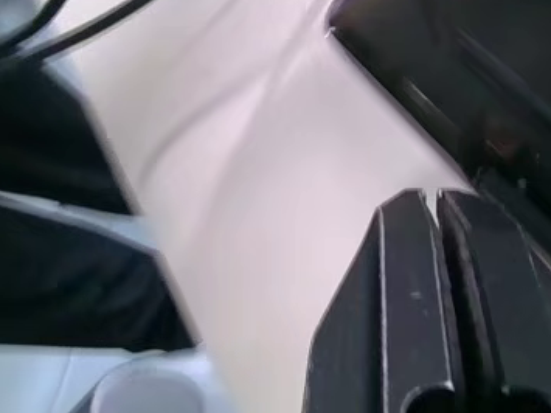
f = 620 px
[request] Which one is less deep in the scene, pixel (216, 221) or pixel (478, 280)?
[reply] pixel (478, 280)
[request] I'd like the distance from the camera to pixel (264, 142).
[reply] ~21.6 cm
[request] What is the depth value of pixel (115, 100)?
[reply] ~26.7 cm
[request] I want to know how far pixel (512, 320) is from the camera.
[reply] ~6.2 cm
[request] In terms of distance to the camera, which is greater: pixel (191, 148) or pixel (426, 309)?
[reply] pixel (191, 148)
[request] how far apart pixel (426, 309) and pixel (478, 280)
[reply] ~0.7 cm
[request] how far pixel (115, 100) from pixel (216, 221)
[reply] ~8.7 cm
